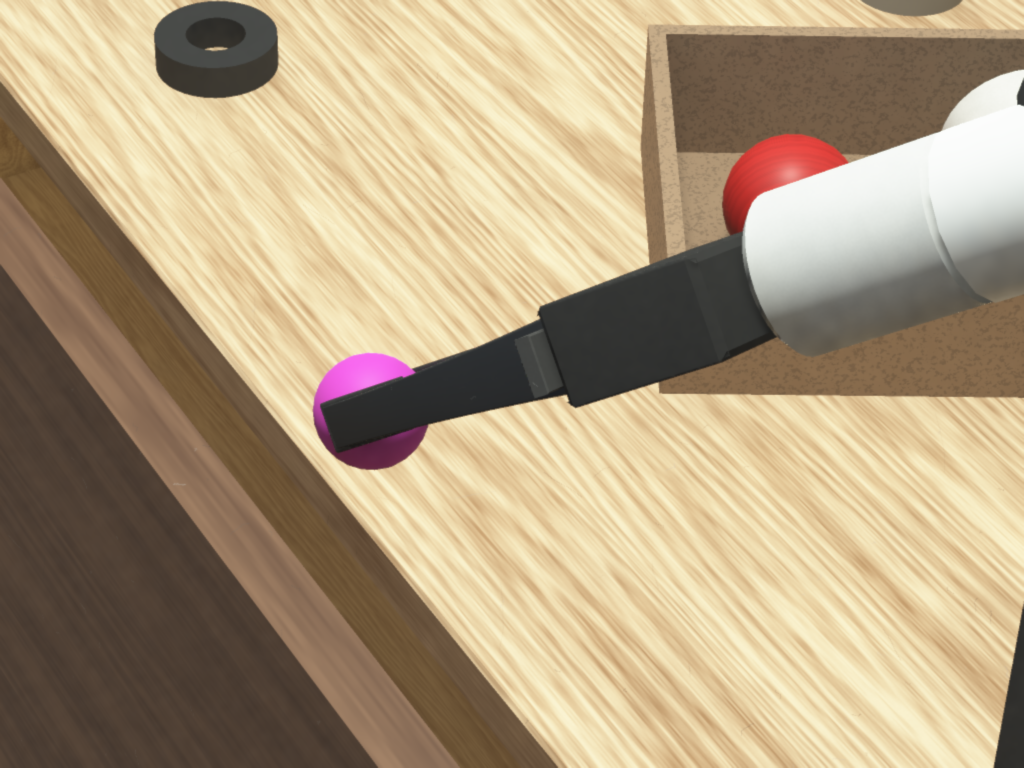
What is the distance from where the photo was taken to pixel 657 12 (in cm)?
163.5

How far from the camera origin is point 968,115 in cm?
143.3

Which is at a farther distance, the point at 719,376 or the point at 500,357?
the point at 719,376

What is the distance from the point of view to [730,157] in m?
1.524

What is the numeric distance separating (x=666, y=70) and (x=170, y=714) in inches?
22.06

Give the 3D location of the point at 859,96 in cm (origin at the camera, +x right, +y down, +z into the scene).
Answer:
(17.7, -14.6, 150.5)

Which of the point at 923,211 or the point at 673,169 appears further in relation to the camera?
the point at 673,169

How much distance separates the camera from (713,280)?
0.879 m

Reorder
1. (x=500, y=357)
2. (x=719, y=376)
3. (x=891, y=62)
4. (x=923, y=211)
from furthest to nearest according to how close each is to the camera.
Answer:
(x=891, y=62)
(x=719, y=376)
(x=500, y=357)
(x=923, y=211)

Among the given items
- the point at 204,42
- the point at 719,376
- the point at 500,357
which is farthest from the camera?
the point at 204,42

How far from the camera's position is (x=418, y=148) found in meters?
1.529

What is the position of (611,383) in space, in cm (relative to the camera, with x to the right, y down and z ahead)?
(3.0, 0.0, 89.4)

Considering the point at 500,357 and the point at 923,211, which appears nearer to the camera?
the point at 923,211

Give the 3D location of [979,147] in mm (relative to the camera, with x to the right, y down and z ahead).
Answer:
(135, -68, 853)

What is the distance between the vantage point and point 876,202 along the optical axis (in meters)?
0.869

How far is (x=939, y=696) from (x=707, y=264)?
0.408 meters

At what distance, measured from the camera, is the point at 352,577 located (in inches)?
90.20

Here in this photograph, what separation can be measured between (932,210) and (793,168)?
54.9cm

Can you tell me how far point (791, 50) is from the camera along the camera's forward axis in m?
1.487

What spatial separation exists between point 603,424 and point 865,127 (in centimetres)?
25.7

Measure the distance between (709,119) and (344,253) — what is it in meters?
0.204

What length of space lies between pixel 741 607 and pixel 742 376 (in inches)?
5.66

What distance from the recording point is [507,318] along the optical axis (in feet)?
4.662
